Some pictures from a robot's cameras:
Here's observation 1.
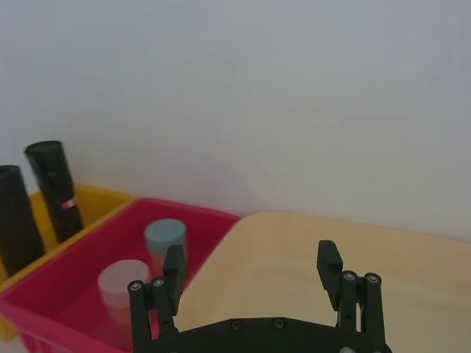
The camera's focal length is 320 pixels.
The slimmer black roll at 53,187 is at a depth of 44.7 cm.
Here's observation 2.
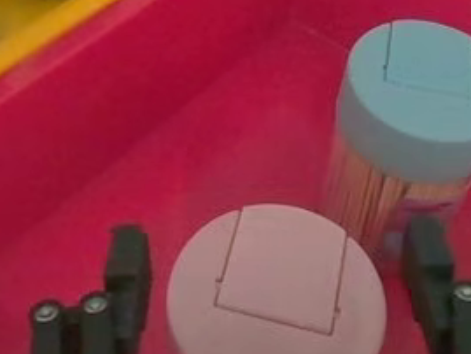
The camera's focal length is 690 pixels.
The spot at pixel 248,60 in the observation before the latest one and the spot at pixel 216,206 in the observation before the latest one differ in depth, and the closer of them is the spot at pixel 248,60 in the observation before the latest one.
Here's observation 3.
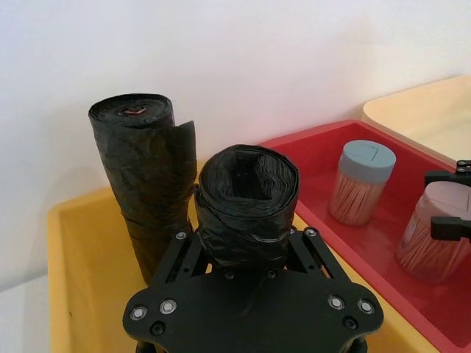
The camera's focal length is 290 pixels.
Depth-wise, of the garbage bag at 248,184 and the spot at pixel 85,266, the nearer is the garbage bag at 248,184.
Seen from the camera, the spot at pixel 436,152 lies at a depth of 29.9 cm.
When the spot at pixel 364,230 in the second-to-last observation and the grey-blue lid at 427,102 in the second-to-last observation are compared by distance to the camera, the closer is the grey-blue lid at 427,102 in the second-to-last observation.
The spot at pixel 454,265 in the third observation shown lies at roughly 23.9 cm from the camera.
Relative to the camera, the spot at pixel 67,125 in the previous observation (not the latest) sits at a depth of 23.3 cm.
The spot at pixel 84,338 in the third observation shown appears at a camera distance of 18.3 cm.
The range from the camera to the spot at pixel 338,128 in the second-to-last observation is 21.1 cm.
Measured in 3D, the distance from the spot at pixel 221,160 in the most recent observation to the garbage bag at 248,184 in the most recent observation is 1.7 cm.
